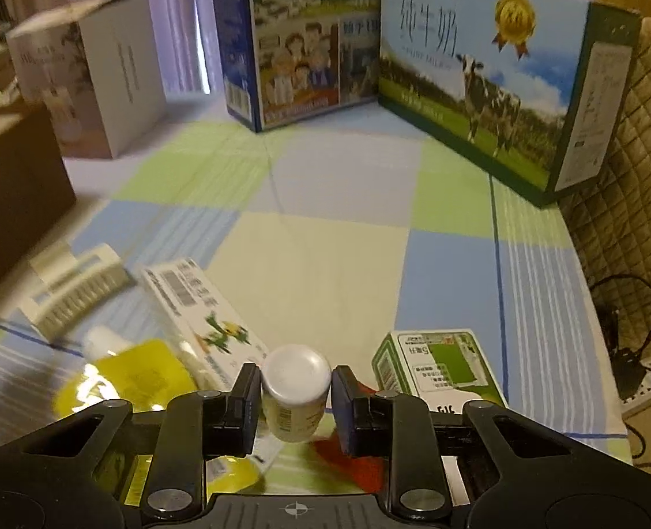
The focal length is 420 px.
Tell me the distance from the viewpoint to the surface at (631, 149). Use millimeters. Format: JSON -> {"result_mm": 452}
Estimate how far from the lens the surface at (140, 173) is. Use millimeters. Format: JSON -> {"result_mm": 432}
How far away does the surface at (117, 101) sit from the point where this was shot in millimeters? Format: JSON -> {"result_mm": 435}
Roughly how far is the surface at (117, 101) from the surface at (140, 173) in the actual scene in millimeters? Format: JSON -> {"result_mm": 100}
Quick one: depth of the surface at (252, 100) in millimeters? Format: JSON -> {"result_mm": 463}
